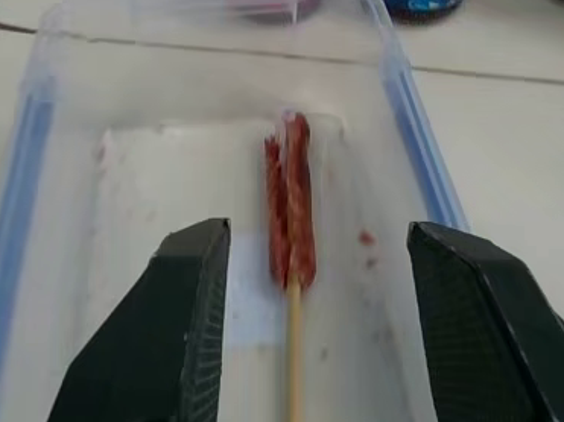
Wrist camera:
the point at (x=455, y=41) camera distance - 314 mm.
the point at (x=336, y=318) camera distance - 219 mm.
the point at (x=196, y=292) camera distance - 73 mm.
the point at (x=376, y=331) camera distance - 215 mm.
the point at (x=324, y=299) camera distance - 223 mm.
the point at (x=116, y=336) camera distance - 68 mm.
